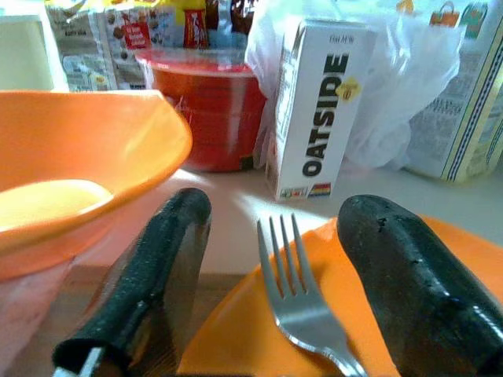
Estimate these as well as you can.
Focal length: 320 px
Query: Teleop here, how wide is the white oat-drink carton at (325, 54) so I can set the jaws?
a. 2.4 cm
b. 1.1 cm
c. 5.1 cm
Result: c. 5.1 cm
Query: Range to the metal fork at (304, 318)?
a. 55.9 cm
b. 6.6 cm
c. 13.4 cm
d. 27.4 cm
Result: c. 13.4 cm
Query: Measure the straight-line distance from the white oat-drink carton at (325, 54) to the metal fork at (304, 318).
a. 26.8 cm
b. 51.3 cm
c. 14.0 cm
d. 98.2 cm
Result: c. 14.0 cm
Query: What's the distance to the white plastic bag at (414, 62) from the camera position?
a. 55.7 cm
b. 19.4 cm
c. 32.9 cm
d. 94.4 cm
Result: b. 19.4 cm
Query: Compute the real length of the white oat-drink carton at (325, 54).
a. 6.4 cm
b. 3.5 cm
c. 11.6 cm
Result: c. 11.6 cm
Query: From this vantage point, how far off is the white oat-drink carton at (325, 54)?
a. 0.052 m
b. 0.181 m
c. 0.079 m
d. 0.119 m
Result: b. 0.181 m
